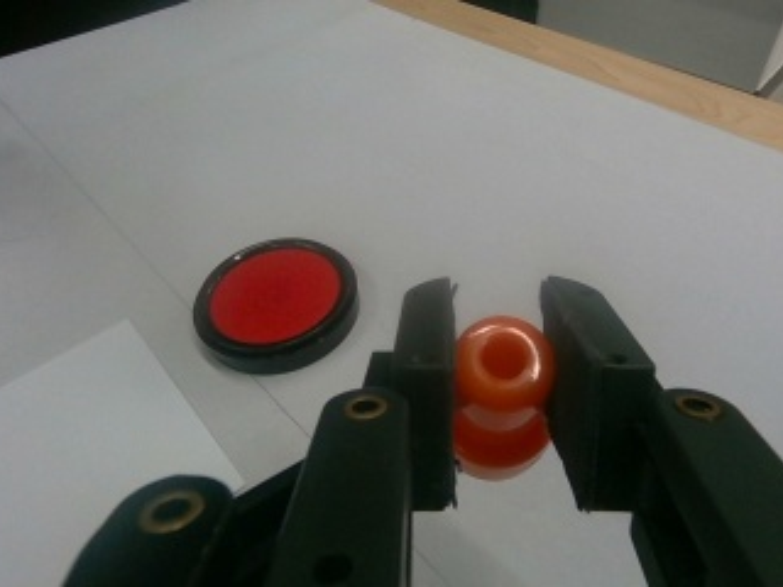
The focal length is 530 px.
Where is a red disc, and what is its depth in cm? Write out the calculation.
Position in the image: (275, 299)
Edges: (211, 297), (338, 297)
Size in pixels = 338 - 211 = 127 px
True size ≈ 5.5 cm
Depth = focal length · true size / size in pixels = 530 · 5.5 / 127 = 23.0 cm
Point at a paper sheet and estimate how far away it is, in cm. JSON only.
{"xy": [91, 429], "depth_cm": 19.8}
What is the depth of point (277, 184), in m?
0.301
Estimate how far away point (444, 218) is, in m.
0.275
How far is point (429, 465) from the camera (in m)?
0.078
